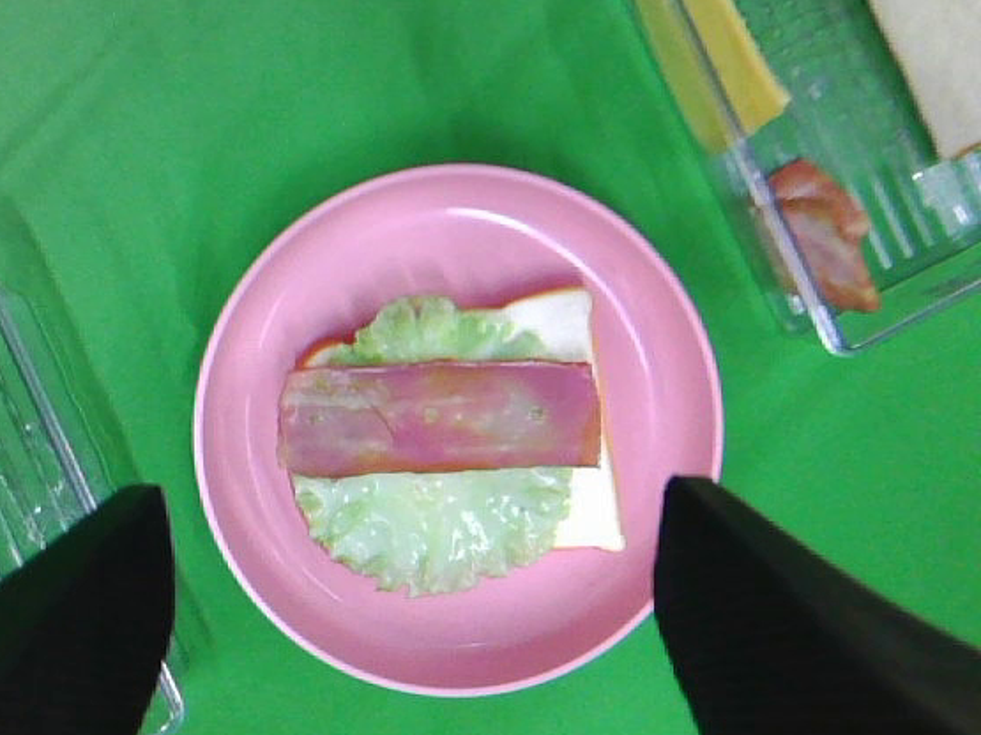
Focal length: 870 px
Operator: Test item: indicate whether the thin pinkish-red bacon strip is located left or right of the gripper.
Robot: Right.
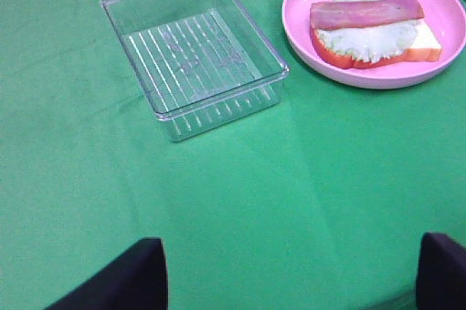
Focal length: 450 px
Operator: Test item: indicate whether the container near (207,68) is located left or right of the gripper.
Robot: Left.
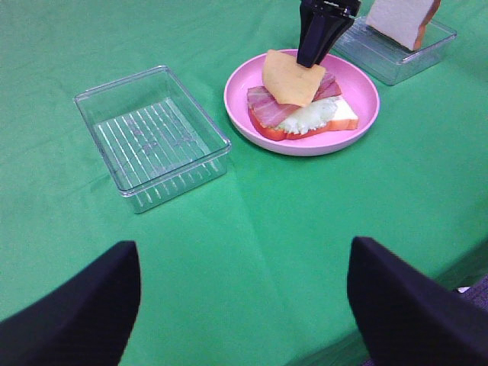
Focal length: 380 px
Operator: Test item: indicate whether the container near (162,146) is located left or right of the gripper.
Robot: Left.
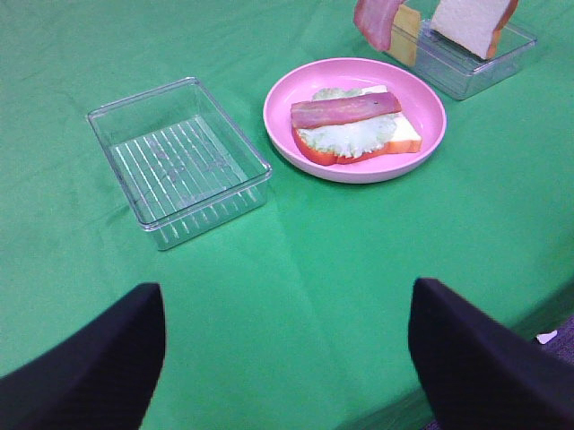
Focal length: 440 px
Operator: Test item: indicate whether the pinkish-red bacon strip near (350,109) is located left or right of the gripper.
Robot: Right.
